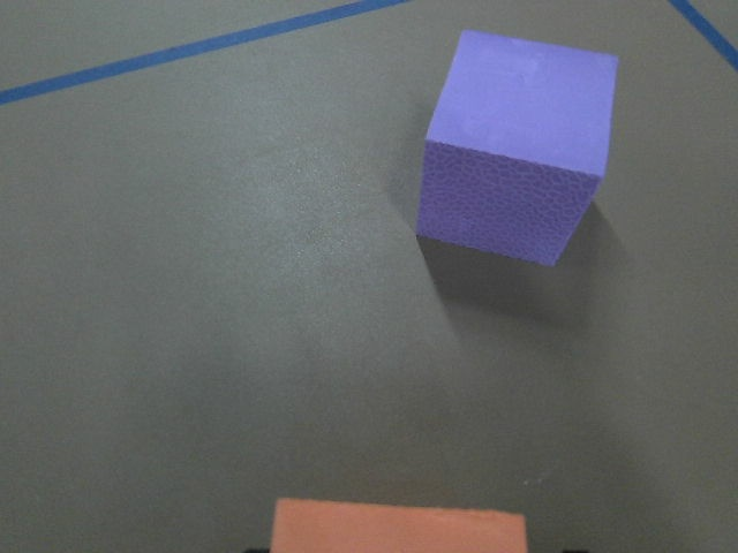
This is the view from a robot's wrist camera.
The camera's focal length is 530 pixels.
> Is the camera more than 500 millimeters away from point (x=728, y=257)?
no
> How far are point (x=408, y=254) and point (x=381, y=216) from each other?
24 millimeters
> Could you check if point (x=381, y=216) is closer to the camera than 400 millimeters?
yes
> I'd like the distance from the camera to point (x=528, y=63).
211 millimeters
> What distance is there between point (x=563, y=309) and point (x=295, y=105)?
171 millimeters
